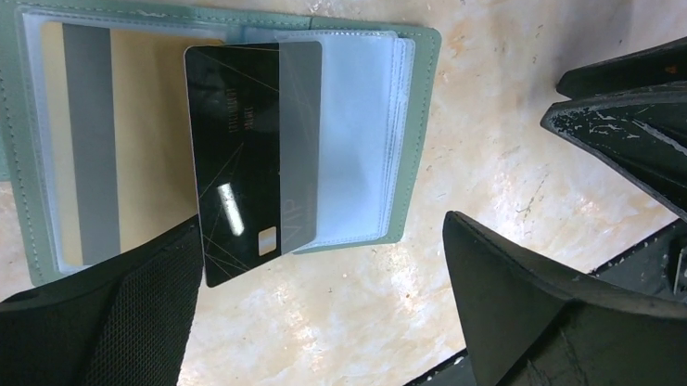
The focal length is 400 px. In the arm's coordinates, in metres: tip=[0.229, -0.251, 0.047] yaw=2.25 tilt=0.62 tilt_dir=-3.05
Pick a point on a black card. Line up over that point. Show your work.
Black card: at (254, 83)
Spot straight below the gripper: (309, 199)
Offset right in the picture ≈ -0.021 m
Offset up in the picture ≈ 0.050 m
Picture right, in the arm's axes = (cos(yaw), sin(yaw)) = (cos(2.25), sin(2.25)) = (-0.628, 0.778)
Picture up, in the arm's axes = (-sin(yaw), cos(yaw)) = (-0.778, -0.628)
Move = offset right × picture right + offset up × picture up = -0.021 × (-0.628, 0.778) + 0.050 × (-0.778, -0.628) = (-0.026, -0.048) m
New position = tip + move = (0.229, -0.251) + (-0.026, -0.048) = (0.203, -0.299) m
Distance to move = √((-0.026)² + (-0.048)²) = 0.055 m
Lined up already (within 0.02 m)? 0.055 ≥ 0.02, so no
